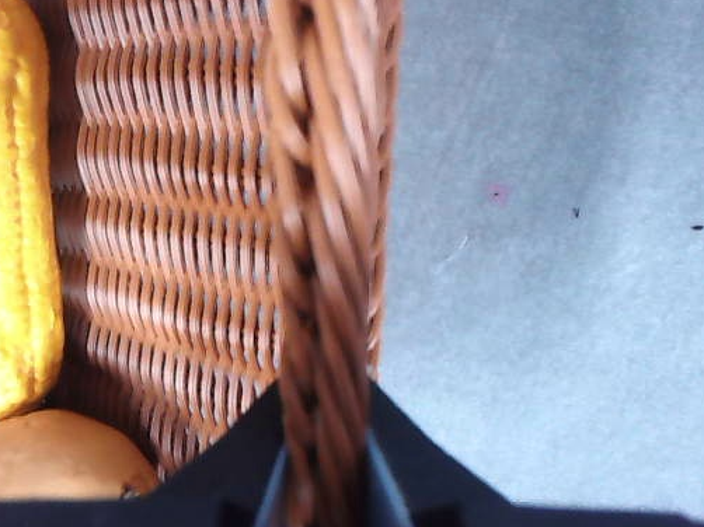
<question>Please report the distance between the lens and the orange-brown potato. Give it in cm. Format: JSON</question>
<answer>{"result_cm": 18.3}</answer>
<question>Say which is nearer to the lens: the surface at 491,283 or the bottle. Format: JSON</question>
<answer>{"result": null}</answer>
